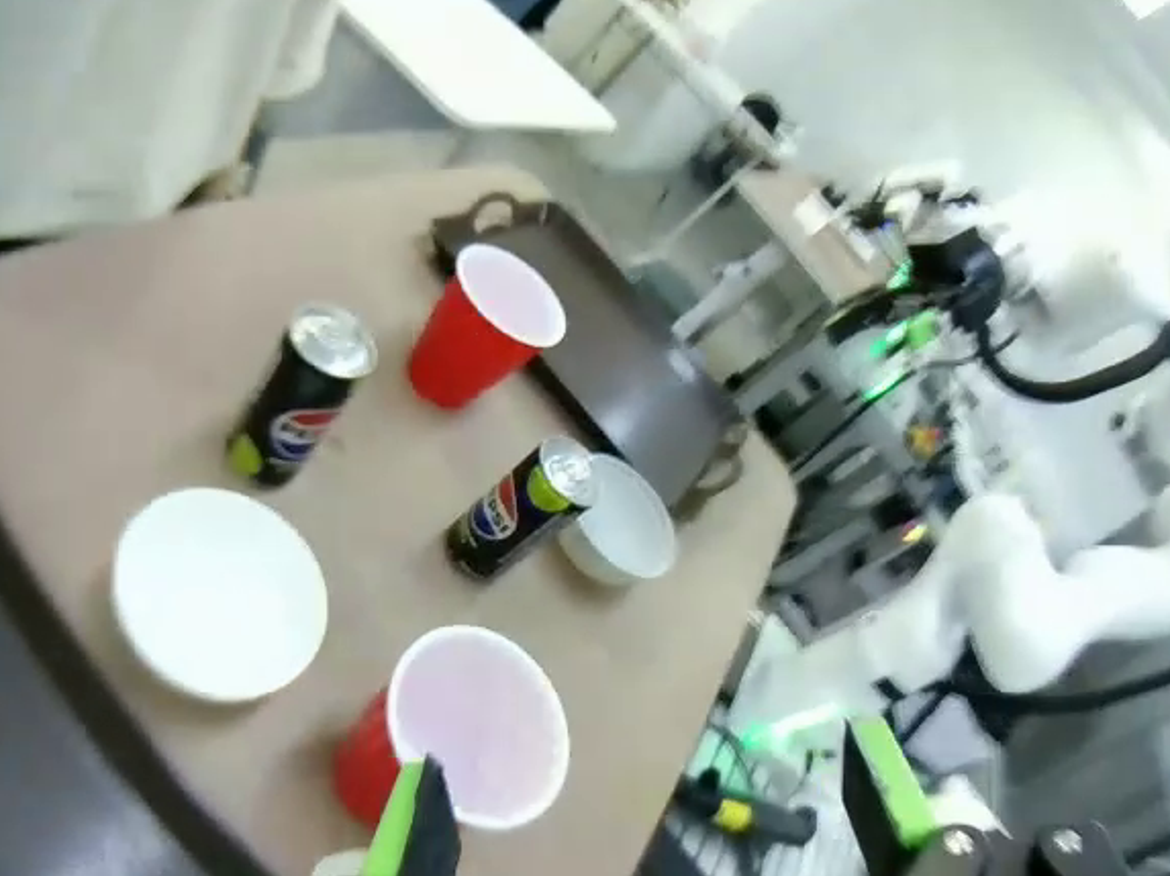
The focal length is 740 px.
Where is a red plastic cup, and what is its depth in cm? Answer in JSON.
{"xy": [497, 315], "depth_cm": 51.4}
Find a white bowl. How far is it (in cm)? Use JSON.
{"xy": [619, 544], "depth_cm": 60.1}
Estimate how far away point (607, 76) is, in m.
3.428
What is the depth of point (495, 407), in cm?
62.5
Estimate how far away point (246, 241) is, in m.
0.520
